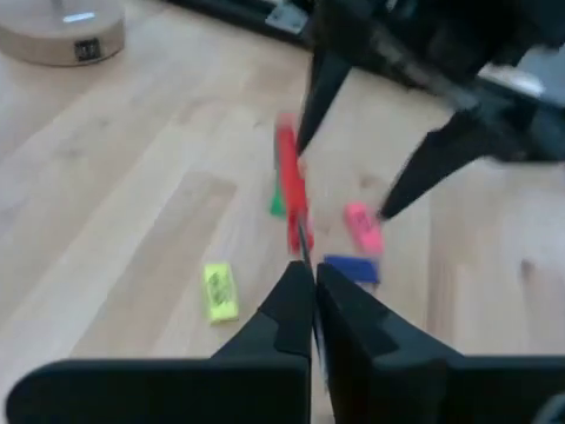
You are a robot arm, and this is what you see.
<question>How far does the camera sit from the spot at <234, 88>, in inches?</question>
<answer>17.6 inches</answer>
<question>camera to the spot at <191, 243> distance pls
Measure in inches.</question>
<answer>12.1 inches</answer>
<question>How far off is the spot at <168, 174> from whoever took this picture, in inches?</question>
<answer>13.6 inches</answer>
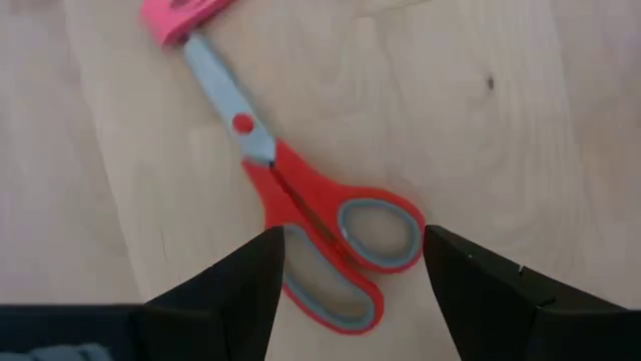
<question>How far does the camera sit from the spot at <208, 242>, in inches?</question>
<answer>6.5 inches</answer>
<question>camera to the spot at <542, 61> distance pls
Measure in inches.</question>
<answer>5.9 inches</answer>
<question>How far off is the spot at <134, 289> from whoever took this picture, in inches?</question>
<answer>6.7 inches</answer>
